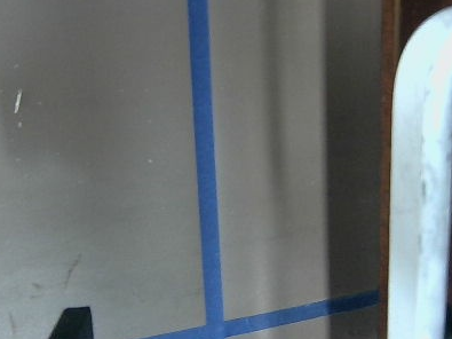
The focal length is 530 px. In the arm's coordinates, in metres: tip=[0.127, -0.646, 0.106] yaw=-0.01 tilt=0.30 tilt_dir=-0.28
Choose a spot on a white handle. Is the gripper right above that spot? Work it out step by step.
White handle: pixel (423, 194)
Going straight down, the gripper lands at: (172, 201)
Error right in the picture ≈ 0.026 m
Error up in the picture ≈ 0.049 m
Picture right, in the arm's axes = (cos(yaw), sin(yaw)) = (cos(-0.01), sin(-0.01)) = (1.000, -0.010)
Picture up, in the arm's axes = (-sin(yaw), cos(yaw)) = (0.010, 1.000)
Move = error right × picture right + error up × picture up = 0.026 × (1.000, -0.010) + 0.049 × (0.010, 1.000) = (0.026, 0.049) m
New position = tip + move = (0.127, -0.646) + (0.026, 0.049) = (0.153, -0.597) m
Length of the move = √(0.026² + 0.049²) = 0.055 m
Lined up (within 0.02 m)? 0.055 ≥ 0.02, so no
